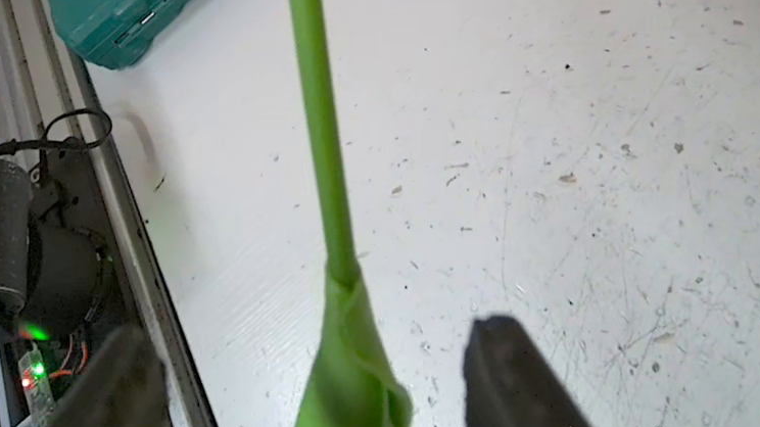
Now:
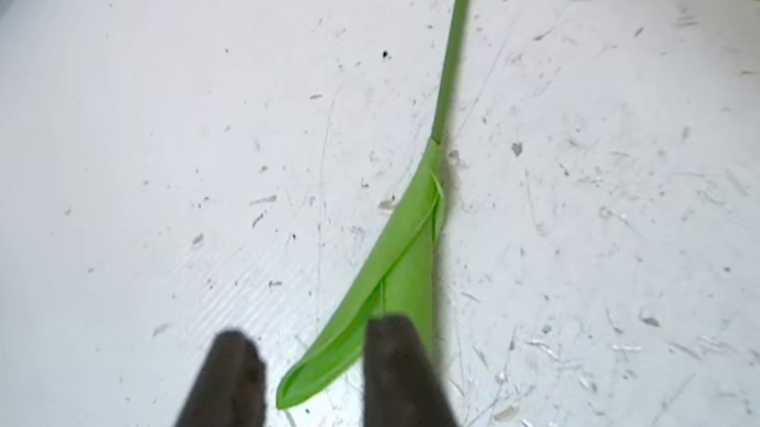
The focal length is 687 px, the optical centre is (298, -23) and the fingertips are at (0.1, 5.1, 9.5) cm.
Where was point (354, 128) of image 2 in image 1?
[539, 119]
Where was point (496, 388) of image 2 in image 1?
[656, 319]
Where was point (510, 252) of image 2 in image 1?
[670, 222]
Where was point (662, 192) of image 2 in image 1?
out of view
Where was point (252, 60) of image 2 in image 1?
[449, 59]
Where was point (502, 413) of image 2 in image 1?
[660, 337]
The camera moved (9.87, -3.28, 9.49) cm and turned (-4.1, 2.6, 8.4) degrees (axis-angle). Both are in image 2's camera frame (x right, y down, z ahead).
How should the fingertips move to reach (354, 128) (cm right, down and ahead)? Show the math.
Same point in image 1: (539, 119)
Lens distortion: small
Corrected for the turn = (539, 119) rotated by (4.1, -2.6, -8.4) degrees = (516, 33)
Disparity in x = 516 - 354 = 162 px
Pixels from centre = 516 - 298 = 218 px
Depth = (focal length × move right - pixels from centre × move ahead) / disparity = (687 × 9.87 - 218 × 9.49) / 162 = (6780.69 - 2068.82) / 162 = 4711.87 / 162 = 29.1 cm
Right of the camera ≈ 2.4 cm
Down from the camera ≈ 5.9 cm
From the fingertips = (right, down, depth) - fingertips = (2.4, 5.9, 29.1) - (0.1, 5.1, 9.5) = (2.3, 0.8, 19.6) cm
Would closing now pinch that exact spot? no
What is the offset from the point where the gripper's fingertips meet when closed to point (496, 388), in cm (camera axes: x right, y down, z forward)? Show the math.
Same point in image 1: (656, 319)
Lens distortion: small
Corrected for the turn = (656, 319) rotated by (4.1, -2.6, -8.4) degrees = (648, 203)
Disparity in y = 203 - 388 = -185 px
Pixels from centre = 203 - (-23) = 226 px
Depth = (focal length × move down - pixels from centre × move ahead) / disparity = (687 × (-3.28) - 226 × 9.49) / (-185) = (-2253.36 - 2144.74) / (-185) = -4398.1 / (-185) = 23.8 cm
Right of the camera ≈ 6.8 cm
Down from the camera ≈ 13.4 cm
From the fingertips = (right, down, depth) - fingertips = (6.8, 13.4, 23.8) - (0.1, 5.1, 9.5) = (6.7, 8.3, 14.3) cm
Would closing now pinch that exact spot? no
